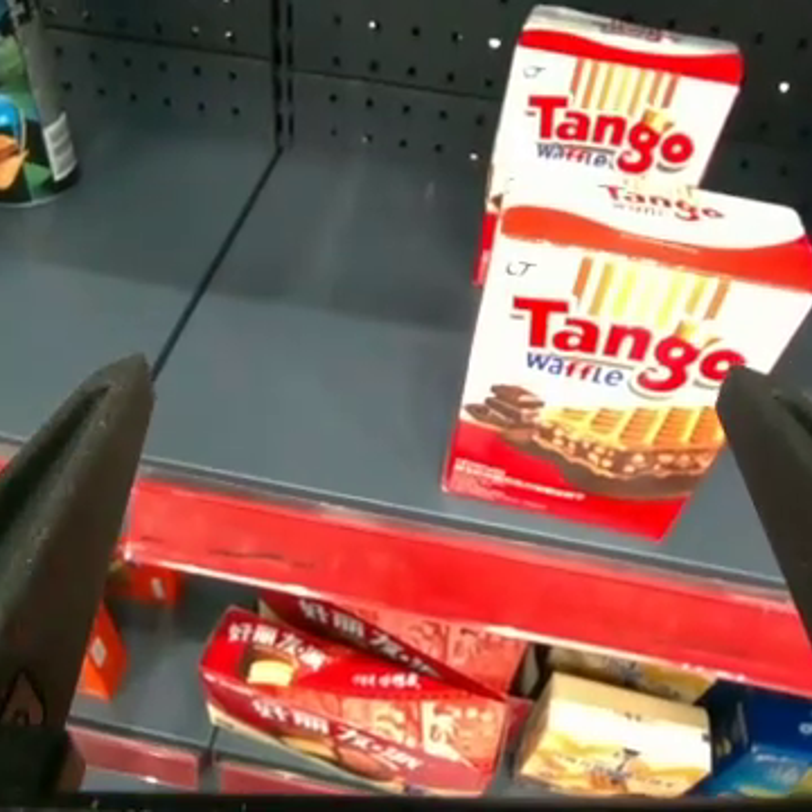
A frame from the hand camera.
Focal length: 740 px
Of the two, the Tango wafer box at pixel (650, 292) and the red cracker box at pixel (355, 711), the one nearest the camera is the Tango wafer box.
The longest measurement of the red cracker box at pixel (355, 711) is around 24.7 cm.
